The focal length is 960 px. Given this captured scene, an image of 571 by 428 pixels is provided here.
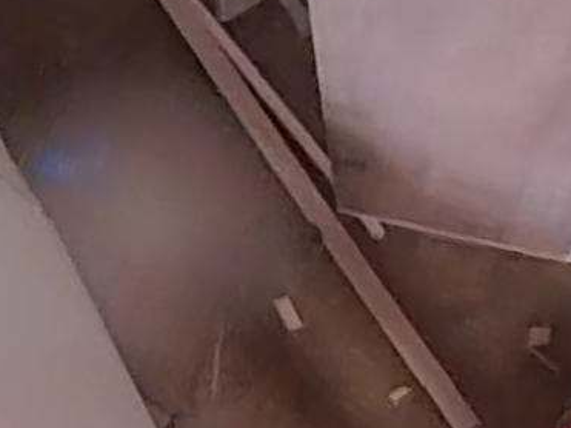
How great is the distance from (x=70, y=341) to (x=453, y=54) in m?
0.821

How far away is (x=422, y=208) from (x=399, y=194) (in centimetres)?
4.5

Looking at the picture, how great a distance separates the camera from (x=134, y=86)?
1.699 metres

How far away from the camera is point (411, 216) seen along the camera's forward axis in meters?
1.589

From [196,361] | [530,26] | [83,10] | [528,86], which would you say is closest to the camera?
[530,26]

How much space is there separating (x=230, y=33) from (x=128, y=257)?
1.480 feet

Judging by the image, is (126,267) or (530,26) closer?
(530,26)

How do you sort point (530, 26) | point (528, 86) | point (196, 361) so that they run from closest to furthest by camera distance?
point (530, 26) < point (528, 86) < point (196, 361)

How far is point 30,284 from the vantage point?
4.797ft

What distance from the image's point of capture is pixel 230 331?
156.3 cm

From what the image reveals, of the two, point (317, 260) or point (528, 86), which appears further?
point (317, 260)

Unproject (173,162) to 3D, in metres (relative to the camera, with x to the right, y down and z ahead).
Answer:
(-0.193, -0.089, 1.662)

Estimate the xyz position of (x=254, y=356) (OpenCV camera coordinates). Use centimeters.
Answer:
(-4.9, 23.1, 156.2)

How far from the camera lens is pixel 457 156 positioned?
1168mm

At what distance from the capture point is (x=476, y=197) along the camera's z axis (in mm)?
1314

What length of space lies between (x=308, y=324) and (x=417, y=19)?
0.783m

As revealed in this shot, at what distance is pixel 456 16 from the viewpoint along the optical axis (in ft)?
2.821

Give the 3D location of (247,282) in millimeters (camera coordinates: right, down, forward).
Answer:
(-63, 114, 1594)

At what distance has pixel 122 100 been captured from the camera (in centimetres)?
168.2

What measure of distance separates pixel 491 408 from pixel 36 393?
71.2cm

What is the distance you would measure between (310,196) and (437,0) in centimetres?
80.5

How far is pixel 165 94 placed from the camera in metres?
1.703
